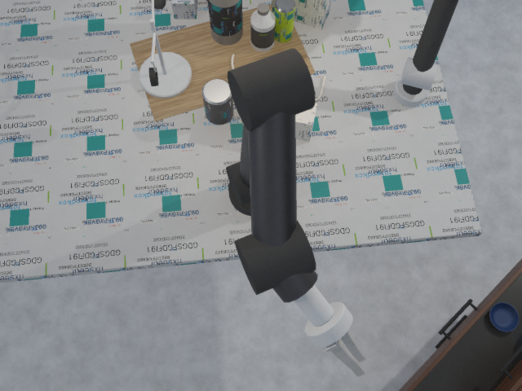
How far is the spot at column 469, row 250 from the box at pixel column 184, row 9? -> The direct distance between the spot at column 469, row 250 and the box at pixel column 184, row 9 works out to 1.37 m.
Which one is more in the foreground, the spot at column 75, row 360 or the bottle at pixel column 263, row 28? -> Of the spot at column 75, row 360 and the bottle at pixel column 263, row 28, the shallower in depth is the bottle at pixel column 263, row 28.
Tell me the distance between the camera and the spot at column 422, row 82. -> The range from the camera to the spot at column 422, row 82 is 1.43 m.
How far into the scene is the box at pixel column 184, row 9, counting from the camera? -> The distance from the camera to the box at pixel column 184, row 9 comes out to 1.58 m.
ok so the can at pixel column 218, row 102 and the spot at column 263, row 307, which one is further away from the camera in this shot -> Out of the can at pixel column 218, row 102 and the spot at column 263, row 307, the one further from the camera is the spot at column 263, row 307.
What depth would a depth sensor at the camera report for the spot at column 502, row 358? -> The z-distance from the camera to the spot at column 502, row 358 is 1.67 m.
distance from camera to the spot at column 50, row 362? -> The distance from the camera to the spot at column 50, row 362 is 2.02 m.
